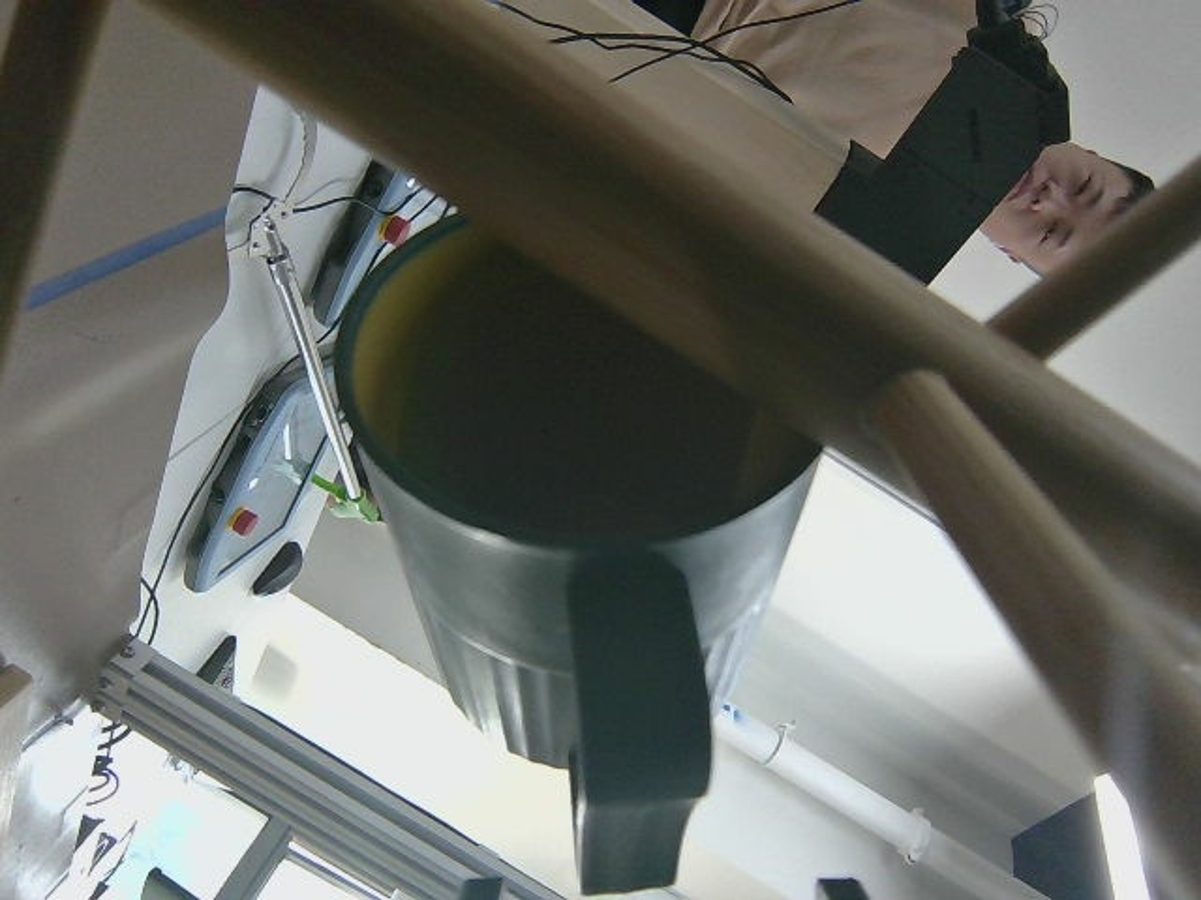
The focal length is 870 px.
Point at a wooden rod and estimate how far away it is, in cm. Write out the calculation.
Location: (1128, 694)
Edge pixels: (1026, 650), (1125, 588)
Size in pixels = √((1125 - 1026)² + (650 - 588)²) = 117 px
Physical size ≈ 1.0 cm
Depth = focal length × physical size / size in pixels = 870 × 1.0 / 117 = 7.4 cm
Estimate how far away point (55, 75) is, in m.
0.116
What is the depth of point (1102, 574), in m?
0.080
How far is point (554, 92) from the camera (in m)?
0.104
